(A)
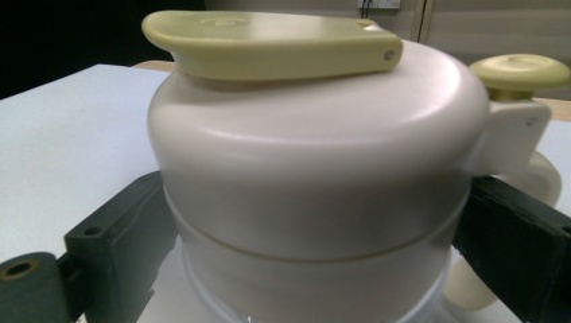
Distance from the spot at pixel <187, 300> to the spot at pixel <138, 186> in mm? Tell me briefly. About 94 mm apart.
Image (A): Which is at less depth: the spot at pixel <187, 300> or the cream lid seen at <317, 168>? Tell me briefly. The cream lid seen at <317, 168>, it seems.
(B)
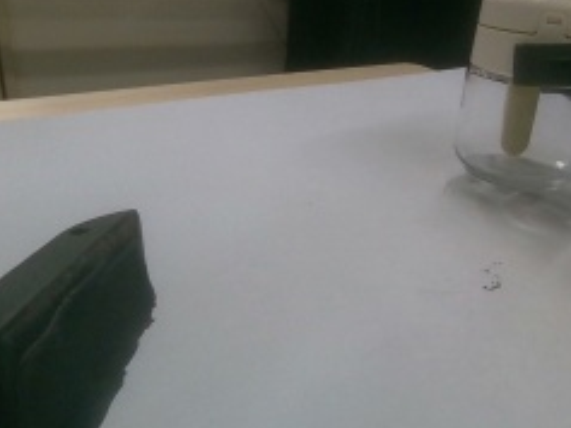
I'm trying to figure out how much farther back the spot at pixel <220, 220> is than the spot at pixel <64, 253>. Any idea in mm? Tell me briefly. Around 217 mm, I think.
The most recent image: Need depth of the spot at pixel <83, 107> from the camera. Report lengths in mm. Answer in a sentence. The camera is 478 mm from the spot at pixel <83, 107>.
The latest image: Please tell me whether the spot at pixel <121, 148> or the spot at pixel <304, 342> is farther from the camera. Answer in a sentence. The spot at pixel <121, 148> lies farther out.
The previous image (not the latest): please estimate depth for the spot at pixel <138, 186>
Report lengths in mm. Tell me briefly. Depth: 75 mm.
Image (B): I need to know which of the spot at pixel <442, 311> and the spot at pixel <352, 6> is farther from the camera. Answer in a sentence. The spot at pixel <352, 6> is farther.
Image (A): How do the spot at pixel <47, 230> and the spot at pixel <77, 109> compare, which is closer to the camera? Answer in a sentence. The spot at pixel <47, 230> sits closer.
